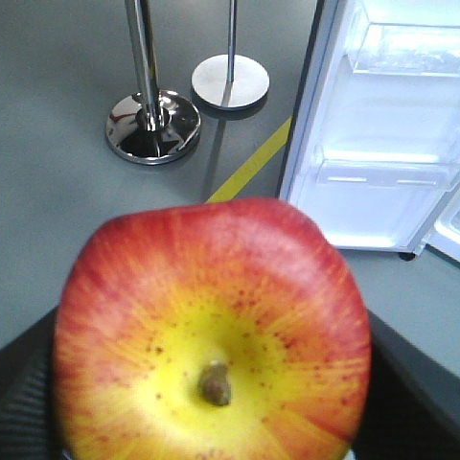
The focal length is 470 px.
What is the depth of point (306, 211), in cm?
113.2
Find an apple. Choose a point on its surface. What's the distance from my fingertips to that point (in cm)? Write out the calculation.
Where the fingertips would meet: pixel (214, 330), depth: about 12.0 cm
Apple: pixel (211, 326), depth: about 9.3 cm
Forward = object depth - fingertip depth = 9.3 - 12.0 = -2.7 cm
Right of the fingertips: about -0.1 cm
Down from the fingertips: about -0.8 cm
Total distance = sqrt(forward^2 + right^2 + down^2) = sqrt((-2.7)^2 + (-0.1)^2 + (-0.8)^2) = 2.8 cm
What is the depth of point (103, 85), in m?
1.730
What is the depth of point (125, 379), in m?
0.083
